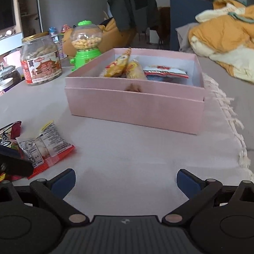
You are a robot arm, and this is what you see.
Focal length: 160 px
Could you estimate how far the pink box seen at column 136, row 106 is from the camera in centimeters? A rough figure will do.
Answer:
21 cm
The table seen at column 134, row 150 closer than 50 cm to the lens? Yes or no?
Answer:
yes
The surface at column 95, row 151 — depth in centimeters? A rough figure will do.
Answer:
20 cm
Which one is deeper in the image, the surface at column 41, row 37 or the surface at column 80, row 146?
Answer:
the surface at column 41, row 37
Are the camera and the surface at column 65, row 157 separated by more than 10 cm? Yes or no?
Answer:
yes
What is the depth value of the surface at column 63, row 101 in centimeters? A rough figure will do.
Answer:
31 cm
Tell me how far into the scene the surface at column 77, row 176 sits, measured from the camera. Measure in centimeters. A rough figure will do.
Answer:
17 cm
